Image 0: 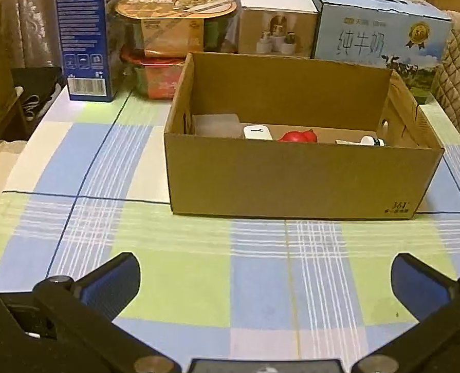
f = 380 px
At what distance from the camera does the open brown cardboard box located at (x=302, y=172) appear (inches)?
Around 17.0 in

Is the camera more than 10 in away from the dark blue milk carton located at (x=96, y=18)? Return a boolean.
True

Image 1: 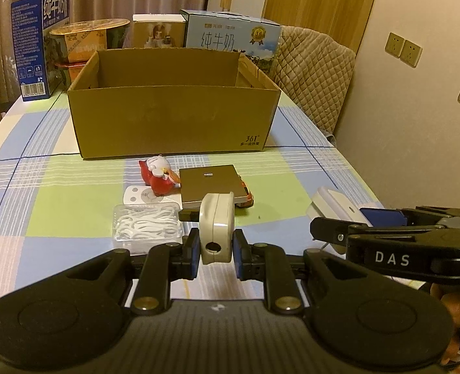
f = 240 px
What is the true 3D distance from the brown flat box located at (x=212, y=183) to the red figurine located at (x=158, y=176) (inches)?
Around 3.0 in

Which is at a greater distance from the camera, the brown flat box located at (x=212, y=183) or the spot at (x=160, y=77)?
The spot at (x=160, y=77)

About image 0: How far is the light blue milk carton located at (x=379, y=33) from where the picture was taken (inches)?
Around 23.8 in

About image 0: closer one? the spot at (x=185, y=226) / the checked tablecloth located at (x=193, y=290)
The checked tablecloth located at (x=193, y=290)

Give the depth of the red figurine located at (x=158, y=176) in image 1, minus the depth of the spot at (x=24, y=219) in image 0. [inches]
-6.6 in

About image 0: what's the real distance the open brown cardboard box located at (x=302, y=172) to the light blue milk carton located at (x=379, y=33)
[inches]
Around 14.0 in

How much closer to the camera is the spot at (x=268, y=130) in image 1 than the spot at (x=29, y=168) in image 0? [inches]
4.4 in

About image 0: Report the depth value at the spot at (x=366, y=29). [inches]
Around 23.6 in

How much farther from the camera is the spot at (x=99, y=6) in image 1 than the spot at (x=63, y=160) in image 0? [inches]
16.4 in

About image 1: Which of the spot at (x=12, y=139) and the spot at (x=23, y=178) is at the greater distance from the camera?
The spot at (x=12, y=139)

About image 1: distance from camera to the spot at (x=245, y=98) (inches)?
Around 14.1 in

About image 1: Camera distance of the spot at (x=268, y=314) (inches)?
Around 2.3 in

